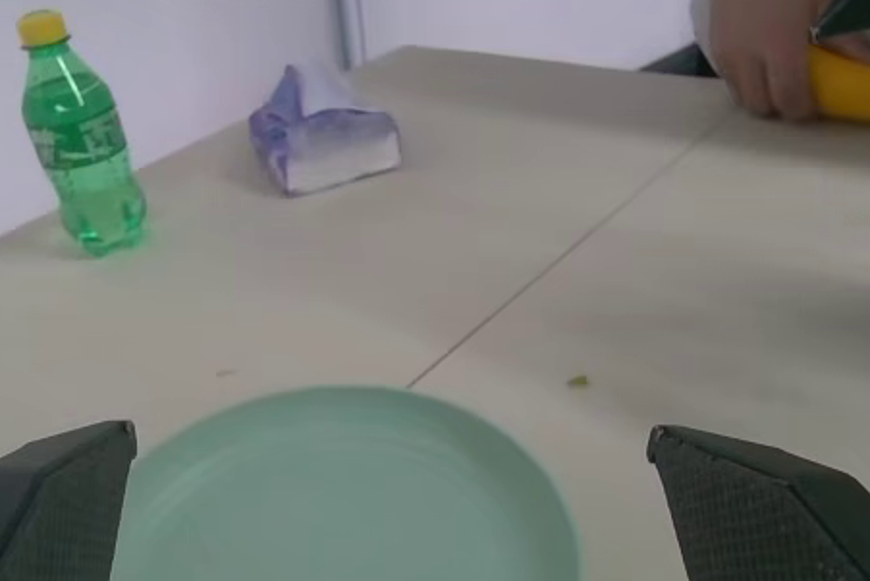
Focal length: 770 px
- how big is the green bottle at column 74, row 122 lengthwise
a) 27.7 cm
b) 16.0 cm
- b
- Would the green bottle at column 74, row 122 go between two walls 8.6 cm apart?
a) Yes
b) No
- a
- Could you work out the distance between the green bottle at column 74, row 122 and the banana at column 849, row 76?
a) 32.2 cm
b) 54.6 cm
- b
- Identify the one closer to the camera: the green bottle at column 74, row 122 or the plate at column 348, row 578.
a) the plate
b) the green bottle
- a
